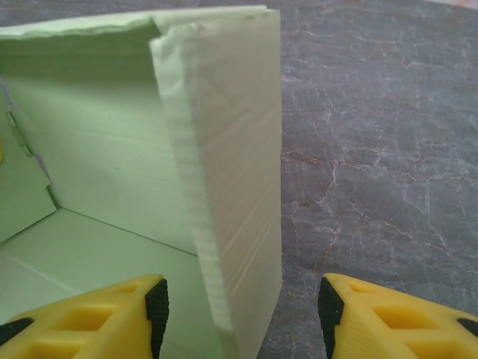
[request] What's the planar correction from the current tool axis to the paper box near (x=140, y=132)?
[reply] Left 4.2 cm, up 3.7 cm
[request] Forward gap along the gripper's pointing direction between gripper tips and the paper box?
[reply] 4.6 cm
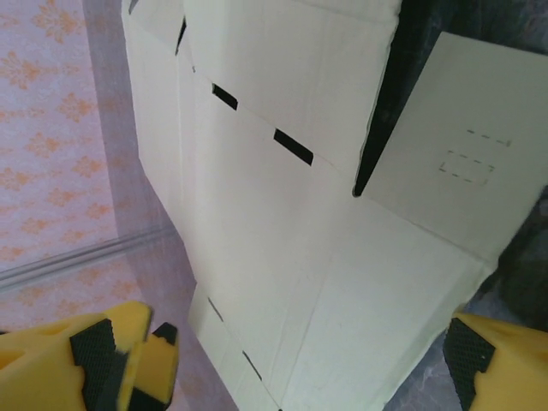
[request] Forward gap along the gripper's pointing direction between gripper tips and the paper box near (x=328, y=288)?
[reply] 4.5 cm
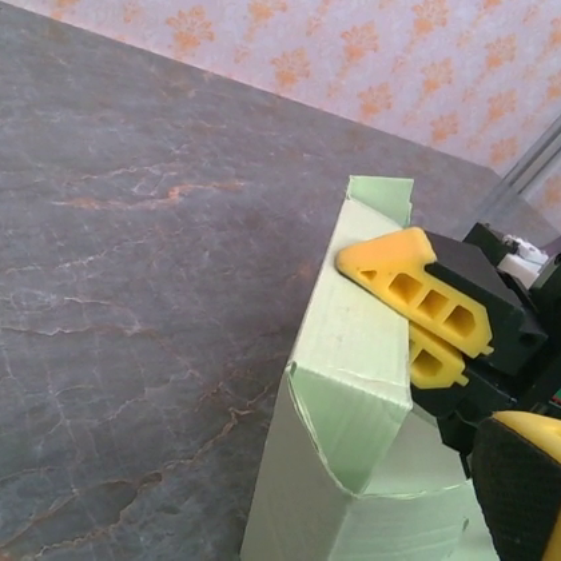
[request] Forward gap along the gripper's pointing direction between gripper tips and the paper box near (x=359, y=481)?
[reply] 4.3 cm
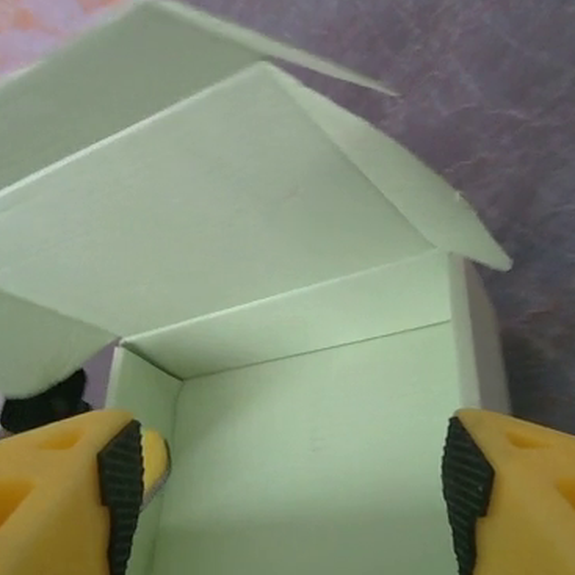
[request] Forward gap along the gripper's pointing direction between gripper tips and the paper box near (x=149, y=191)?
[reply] 8.0 cm
